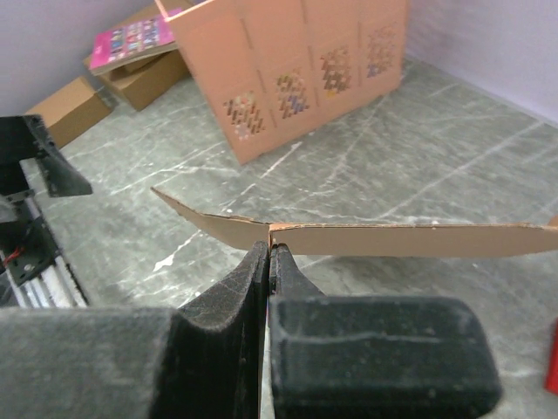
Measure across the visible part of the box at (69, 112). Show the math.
True size ≈ 10.5 cm
Edge pixels: (56, 93), (83, 132)
Size in the image = √((83 − 56)² + (132 − 93)²) = 47 px
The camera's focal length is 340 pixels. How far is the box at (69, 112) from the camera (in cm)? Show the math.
Distance = focal length × true size ÷ size in the image = 340 × 10.5 ÷ 47 = 76.0 cm
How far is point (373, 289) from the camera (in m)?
0.462
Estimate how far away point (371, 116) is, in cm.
60.7
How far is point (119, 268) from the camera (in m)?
0.554
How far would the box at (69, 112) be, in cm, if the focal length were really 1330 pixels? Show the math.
Distance = focal length × true size ÷ size in the image = 1330 × 10.5 ÷ 47 = 297.1 cm
